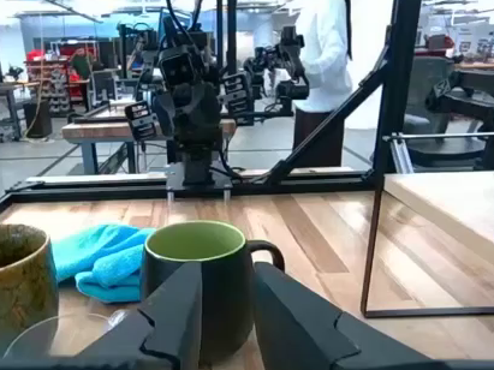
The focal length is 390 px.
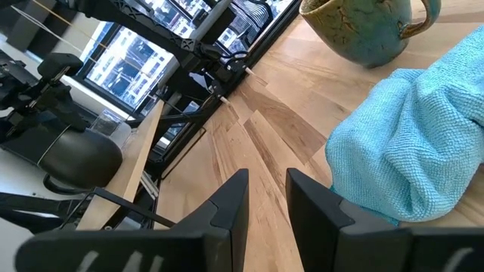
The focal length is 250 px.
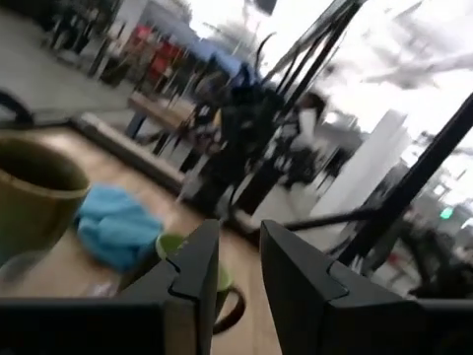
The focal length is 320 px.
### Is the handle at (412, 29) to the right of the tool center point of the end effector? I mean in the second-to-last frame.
Yes.

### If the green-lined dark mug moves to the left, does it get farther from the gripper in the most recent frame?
Yes.

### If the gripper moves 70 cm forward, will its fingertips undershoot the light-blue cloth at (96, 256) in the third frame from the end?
No.

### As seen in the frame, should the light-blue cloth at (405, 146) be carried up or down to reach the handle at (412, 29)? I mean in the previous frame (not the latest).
Up.

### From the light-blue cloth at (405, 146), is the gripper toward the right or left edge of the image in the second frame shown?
Left.

